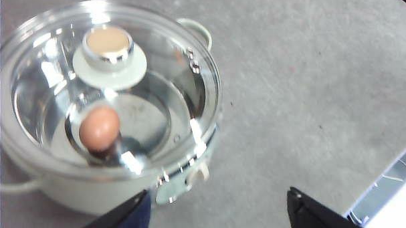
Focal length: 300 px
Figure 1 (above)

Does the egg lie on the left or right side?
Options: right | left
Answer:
left
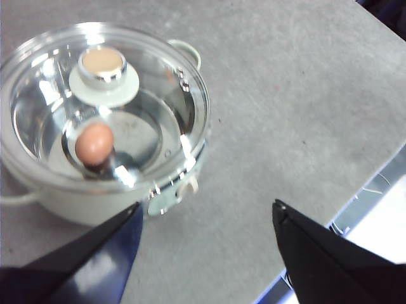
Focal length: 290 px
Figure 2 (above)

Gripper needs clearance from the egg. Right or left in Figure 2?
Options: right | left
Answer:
right
